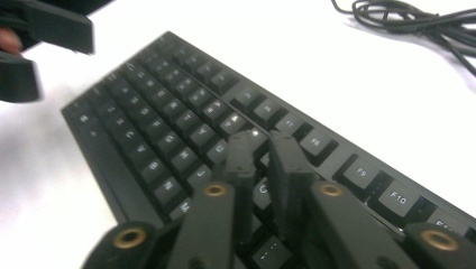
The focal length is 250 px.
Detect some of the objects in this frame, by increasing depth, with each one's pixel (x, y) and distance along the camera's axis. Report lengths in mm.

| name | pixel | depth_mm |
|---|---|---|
| black keyboard | [155, 129] | 173 |
| black cable | [450, 31] | 176 |

